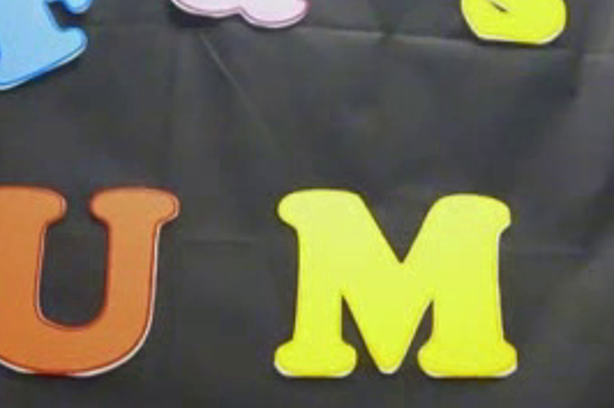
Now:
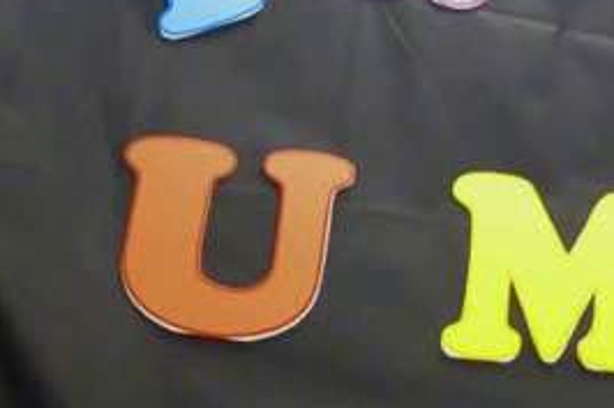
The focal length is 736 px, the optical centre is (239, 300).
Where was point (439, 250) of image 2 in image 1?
[269, 271]
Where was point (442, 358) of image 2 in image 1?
[278, 377]
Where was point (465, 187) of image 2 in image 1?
[290, 207]
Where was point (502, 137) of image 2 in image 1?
[328, 152]
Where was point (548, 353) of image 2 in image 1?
[386, 364]
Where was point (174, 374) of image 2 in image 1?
out of view
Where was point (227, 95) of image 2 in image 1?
[55, 139]
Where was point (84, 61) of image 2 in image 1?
out of view
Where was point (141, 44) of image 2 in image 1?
out of view
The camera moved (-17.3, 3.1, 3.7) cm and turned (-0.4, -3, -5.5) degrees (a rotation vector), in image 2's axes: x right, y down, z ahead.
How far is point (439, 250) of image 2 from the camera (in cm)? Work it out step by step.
In image 1: (269, 271)
Lens distortion: too large to triangulate
Depth ≈ 96.2 cm
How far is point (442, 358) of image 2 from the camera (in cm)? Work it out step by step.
In image 1: (278, 377)
Lens distortion: too large to triangulate
Depth ≈ 94.7 cm
